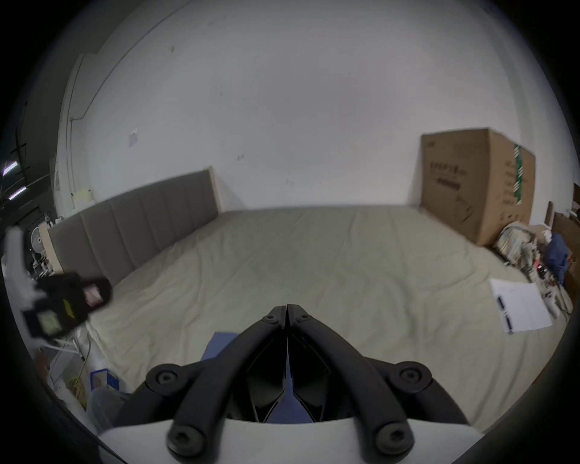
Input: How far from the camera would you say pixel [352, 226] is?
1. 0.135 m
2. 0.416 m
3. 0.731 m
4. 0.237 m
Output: 3
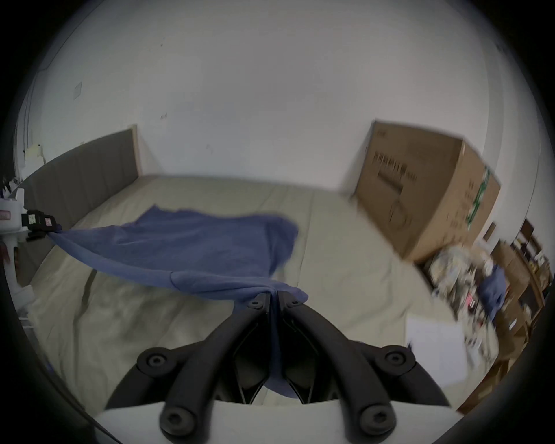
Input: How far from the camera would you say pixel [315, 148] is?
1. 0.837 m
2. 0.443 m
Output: 1
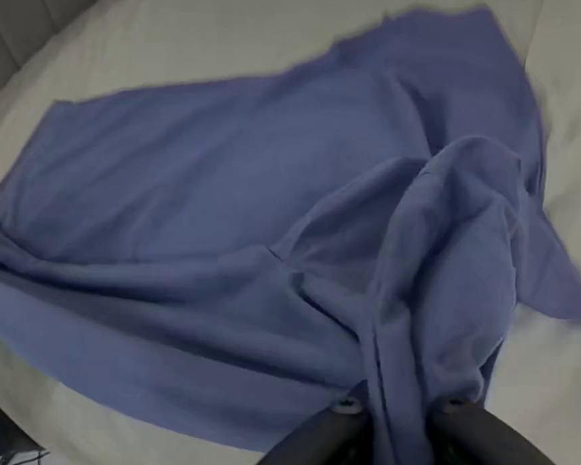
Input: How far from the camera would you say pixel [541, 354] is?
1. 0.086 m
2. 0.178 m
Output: 2
